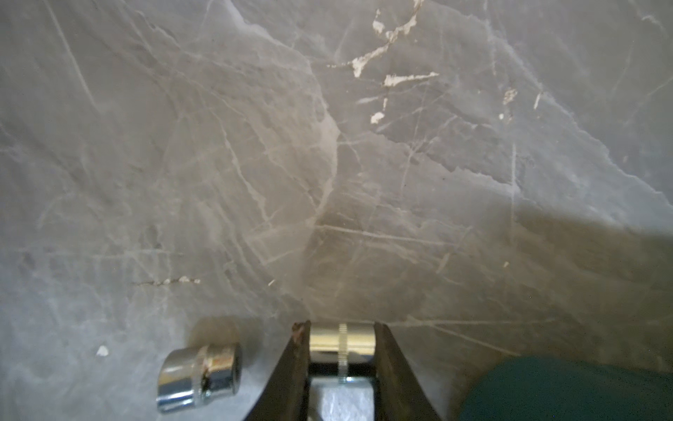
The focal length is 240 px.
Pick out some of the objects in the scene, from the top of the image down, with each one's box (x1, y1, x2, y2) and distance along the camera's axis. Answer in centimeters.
silver metal cylinder: [309, 323, 376, 383]; 7.9 cm
silver metal cylinder: [157, 344, 241, 413]; 8.7 cm

